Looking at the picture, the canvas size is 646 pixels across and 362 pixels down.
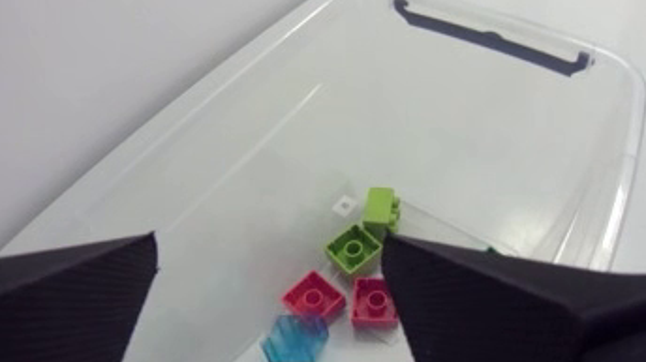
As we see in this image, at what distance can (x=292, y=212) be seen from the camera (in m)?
0.272

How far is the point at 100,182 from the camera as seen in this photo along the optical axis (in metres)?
0.425

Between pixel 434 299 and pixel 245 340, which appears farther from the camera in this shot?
pixel 245 340

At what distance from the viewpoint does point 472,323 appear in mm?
70

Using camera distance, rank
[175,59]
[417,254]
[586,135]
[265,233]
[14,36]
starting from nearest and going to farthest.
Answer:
[417,254] → [586,135] → [265,233] → [14,36] → [175,59]

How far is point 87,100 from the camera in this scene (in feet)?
1.352

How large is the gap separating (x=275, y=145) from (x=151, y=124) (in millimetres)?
295

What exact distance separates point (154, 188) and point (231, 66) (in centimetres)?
36.4

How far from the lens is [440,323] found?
0.082 meters

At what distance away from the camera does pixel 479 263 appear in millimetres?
73

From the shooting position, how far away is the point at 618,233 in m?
0.122

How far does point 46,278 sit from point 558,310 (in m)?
0.077

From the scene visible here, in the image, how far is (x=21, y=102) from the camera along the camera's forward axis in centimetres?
34.9

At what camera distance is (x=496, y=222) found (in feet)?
1.070

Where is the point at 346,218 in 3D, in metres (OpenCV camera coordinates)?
(0.018, 0.029, 0.330)

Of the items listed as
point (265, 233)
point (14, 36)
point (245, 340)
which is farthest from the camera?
point (14, 36)

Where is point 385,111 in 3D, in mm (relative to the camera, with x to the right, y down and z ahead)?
(47, -50, 307)

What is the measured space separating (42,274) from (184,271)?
0.164m

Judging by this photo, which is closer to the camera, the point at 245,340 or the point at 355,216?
the point at 245,340

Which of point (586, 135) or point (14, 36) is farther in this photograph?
point (14, 36)

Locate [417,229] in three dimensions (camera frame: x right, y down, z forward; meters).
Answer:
(0.076, 0.040, 0.335)

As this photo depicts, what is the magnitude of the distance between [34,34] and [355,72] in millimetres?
317

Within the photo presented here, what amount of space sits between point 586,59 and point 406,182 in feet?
0.660
